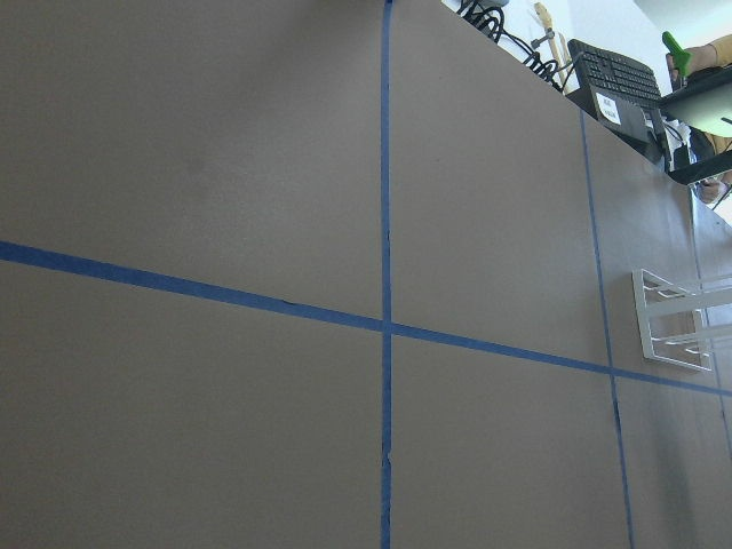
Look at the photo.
<question>Which one is more distant from the lens: pixel [406, 304] or pixel [289, 484]?</question>
<answer>Pixel [406, 304].</answer>
<question>What depth would a depth sensor at the camera report for pixel [634, 129]?</question>
<answer>41.5 inches.</answer>
<question>Is pixel [633, 93] in front of pixel [597, 315], as seen from the camera?</question>
<answer>No.</answer>
